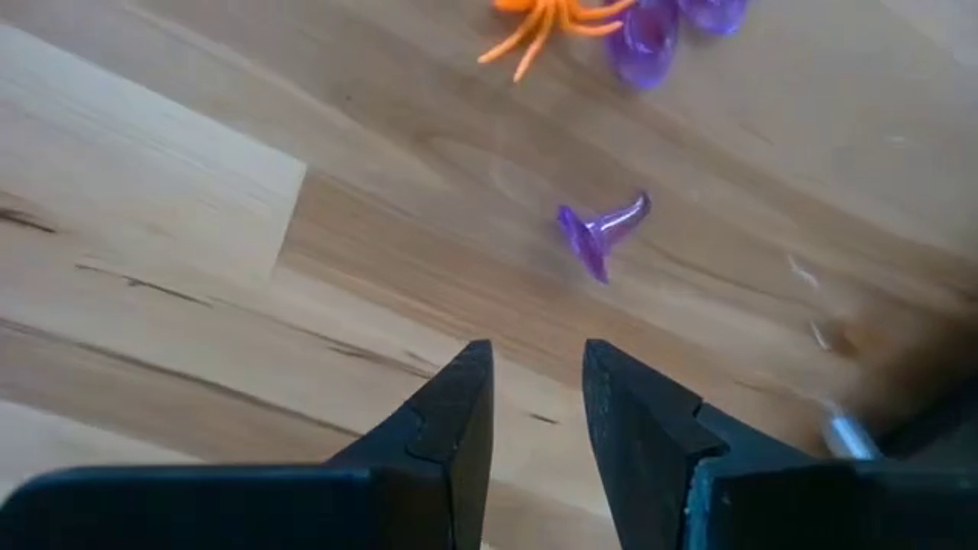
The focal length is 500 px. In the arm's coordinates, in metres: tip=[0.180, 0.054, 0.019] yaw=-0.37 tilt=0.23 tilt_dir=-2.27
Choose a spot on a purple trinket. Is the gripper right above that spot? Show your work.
Purple trinket: at (599, 234)
Where the gripper would land: (546, 278)
Offset right in the image ≈ 0.013 m
Offset up in the image ≈ 0.014 m
Image right, in the arm's axes = (cos(yaw), sin(yaw)) = (cos(-0.37), sin(-0.37)) = (0.932, -0.362)
Image up, in the arm's axes = (-sin(yaw), cos(yaw)) = (0.362, 0.932)
Move = offset right × image right + offset up × image up = 0.013 × (0.932, -0.362) + 0.014 × (0.362, 0.932) = (0.017, 0.008) m
New position = tip + move = (0.180, 0.054) + (0.017, 0.008) = (0.197, 0.062) m
Distance to move = √(0.017² + 0.008²) = 0.019 m
Lined up (within 0.02 m)? 0.019 < 0.02, so yes
